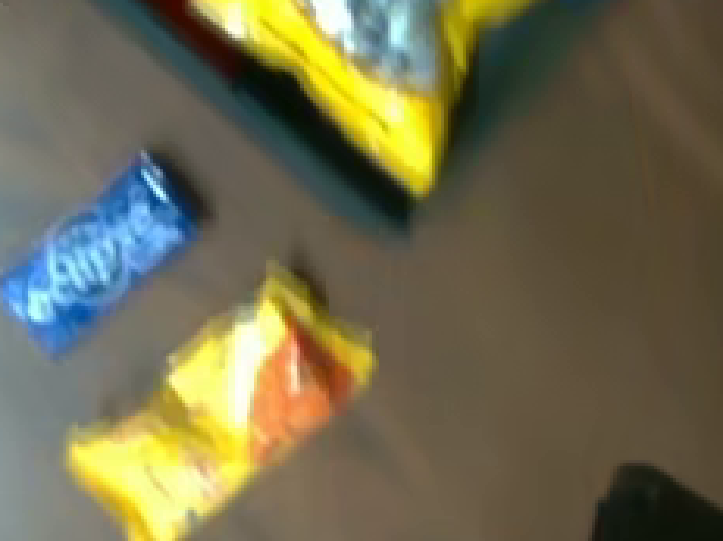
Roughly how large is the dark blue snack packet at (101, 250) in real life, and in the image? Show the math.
Actual span: about 7.9 cm
Endpoints: (23, 320), (176, 186)
Span in pixels = sqrt((176 - 23)^2 + (320 - 186)^2) = 203 px
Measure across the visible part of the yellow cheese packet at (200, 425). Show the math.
Actual span: about 11.5 cm
Endpoints: (103, 506), (327, 320)
Span in pixels = sqrt((327 - 103)^2 + (506 - 320)^2) = 291 px
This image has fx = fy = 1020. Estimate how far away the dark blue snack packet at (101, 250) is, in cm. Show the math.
Distance = focal length * actual span / span in pixels = 1020 * 7.9 / 203 = 39.7 cm
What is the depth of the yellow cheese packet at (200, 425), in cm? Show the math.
Distance = focal length * actual span / span in pixels = 1020 * 11.5 / 291 = 40.3 cm
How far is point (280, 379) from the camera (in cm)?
39.6
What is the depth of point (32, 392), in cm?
42.0
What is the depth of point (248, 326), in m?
0.400
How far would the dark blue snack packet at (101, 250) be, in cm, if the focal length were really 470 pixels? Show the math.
Distance = focal length * actual span / span in pixels = 470 * 7.9 / 203 = 18.3 cm
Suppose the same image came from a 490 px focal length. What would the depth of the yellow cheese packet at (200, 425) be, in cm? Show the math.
Distance = focal length * actual span / span in pixels = 490 * 11.5 / 291 = 19.4 cm
